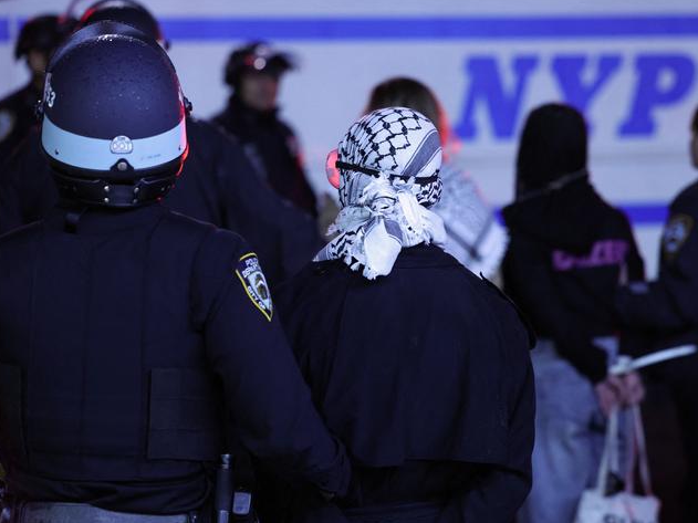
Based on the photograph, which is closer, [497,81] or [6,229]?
[6,229]

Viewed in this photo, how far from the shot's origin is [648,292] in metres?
7.92

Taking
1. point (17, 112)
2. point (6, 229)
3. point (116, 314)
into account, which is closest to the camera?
point (116, 314)

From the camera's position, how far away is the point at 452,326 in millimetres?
4922

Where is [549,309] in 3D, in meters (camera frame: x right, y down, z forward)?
(0.61, 0.15, 7.80)

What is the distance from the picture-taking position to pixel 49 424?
454 centimetres

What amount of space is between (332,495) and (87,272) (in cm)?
65

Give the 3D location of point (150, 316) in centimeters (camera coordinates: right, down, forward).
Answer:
(-35, 10, 449)

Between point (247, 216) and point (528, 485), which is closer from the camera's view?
point (528, 485)

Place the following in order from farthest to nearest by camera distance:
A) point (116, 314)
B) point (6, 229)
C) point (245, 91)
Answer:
point (245, 91) → point (6, 229) → point (116, 314)

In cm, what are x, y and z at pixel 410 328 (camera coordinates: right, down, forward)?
(12, 13, 489)

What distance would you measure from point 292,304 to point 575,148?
2828 mm

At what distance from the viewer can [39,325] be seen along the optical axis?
178 inches

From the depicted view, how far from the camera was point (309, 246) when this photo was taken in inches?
293

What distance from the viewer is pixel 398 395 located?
4851 mm

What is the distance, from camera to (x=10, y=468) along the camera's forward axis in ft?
15.6

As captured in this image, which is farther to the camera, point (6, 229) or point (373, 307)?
point (6, 229)

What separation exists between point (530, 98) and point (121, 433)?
899cm

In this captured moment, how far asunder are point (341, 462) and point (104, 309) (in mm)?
554

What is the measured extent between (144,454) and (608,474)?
327cm

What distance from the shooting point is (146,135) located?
179 inches

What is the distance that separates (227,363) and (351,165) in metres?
0.78

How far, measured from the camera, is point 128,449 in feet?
14.8
